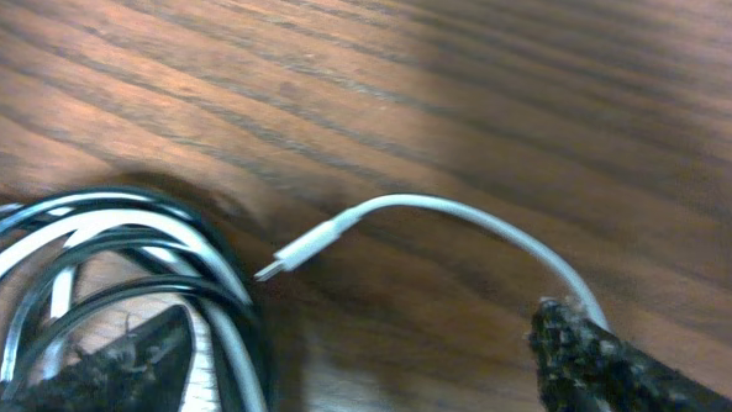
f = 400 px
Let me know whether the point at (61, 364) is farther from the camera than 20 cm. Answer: No.
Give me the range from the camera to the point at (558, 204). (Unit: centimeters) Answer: About 11.5 cm from the camera.
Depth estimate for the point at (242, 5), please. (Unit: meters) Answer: It's roughly 0.122 m from the lens.
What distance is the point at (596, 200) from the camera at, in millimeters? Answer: It's roughly 116 mm from the lens.
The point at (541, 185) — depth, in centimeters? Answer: Around 11.6 cm.
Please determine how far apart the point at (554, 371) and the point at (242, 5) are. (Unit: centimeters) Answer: Best guess: 13.3 cm.
